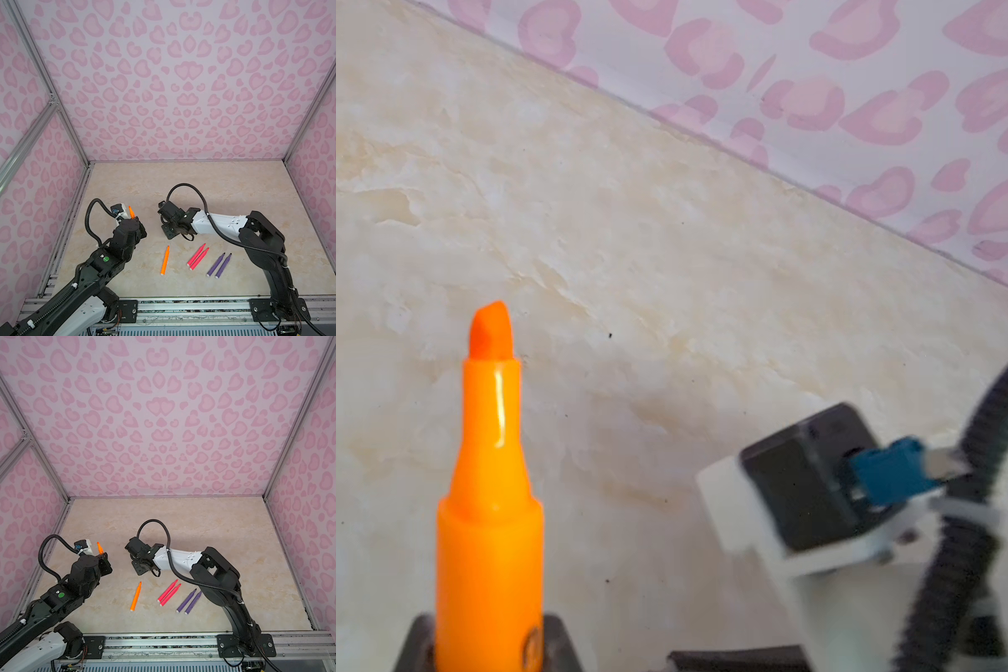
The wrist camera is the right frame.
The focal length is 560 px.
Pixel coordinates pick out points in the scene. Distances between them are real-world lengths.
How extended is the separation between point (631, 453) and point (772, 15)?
1.271 ft

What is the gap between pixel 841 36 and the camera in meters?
0.555

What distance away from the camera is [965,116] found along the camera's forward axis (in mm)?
627

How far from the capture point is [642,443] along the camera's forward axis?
348 millimetres

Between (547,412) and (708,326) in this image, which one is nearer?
(547,412)

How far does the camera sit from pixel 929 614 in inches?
6.14

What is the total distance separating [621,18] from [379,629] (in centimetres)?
49.0

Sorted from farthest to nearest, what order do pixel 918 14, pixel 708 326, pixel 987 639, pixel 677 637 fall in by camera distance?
pixel 918 14, pixel 708 326, pixel 677 637, pixel 987 639

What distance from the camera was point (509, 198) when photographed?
38.4cm

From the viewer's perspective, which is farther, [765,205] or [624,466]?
[765,205]

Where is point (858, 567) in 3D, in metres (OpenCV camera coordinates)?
(0.048, 0.061, 0.186)

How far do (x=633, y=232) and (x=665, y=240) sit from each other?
2.9 cm

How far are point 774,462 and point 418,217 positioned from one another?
0.259 metres

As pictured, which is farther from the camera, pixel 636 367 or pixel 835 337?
pixel 835 337

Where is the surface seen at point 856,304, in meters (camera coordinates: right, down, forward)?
(0.145, -0.026, 0.561)

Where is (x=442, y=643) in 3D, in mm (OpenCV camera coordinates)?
(-29, 37, 68)

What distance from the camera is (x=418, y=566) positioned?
0.235 meters

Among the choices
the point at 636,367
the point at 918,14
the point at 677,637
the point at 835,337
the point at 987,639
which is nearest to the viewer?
the point at 987,639

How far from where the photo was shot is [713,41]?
0.541 meters

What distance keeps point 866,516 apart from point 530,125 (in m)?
0.367

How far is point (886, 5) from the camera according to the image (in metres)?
0.541

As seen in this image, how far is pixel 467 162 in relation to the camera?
0.380 m

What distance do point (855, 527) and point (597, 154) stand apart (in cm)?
36.3
